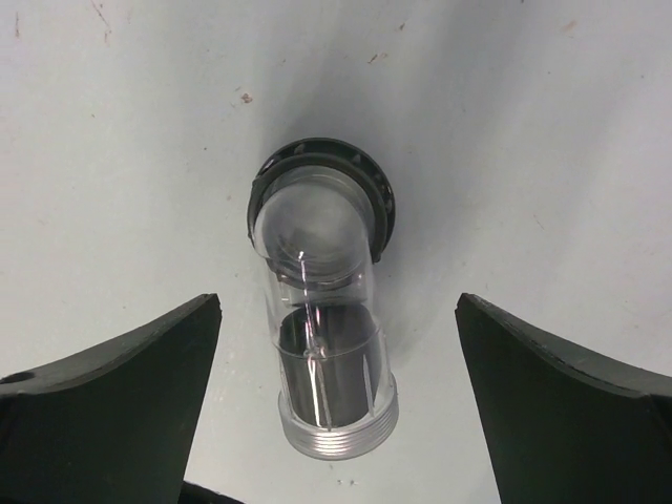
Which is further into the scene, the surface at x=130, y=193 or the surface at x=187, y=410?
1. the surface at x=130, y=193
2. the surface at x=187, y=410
1.
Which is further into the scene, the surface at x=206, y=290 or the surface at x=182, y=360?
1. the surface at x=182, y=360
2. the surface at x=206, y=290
2.
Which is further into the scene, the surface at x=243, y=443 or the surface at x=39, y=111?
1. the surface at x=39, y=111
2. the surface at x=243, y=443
2.
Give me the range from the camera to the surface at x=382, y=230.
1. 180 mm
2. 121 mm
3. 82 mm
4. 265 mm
1.
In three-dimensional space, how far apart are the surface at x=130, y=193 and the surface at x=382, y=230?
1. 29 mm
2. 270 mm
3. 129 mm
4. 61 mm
3.
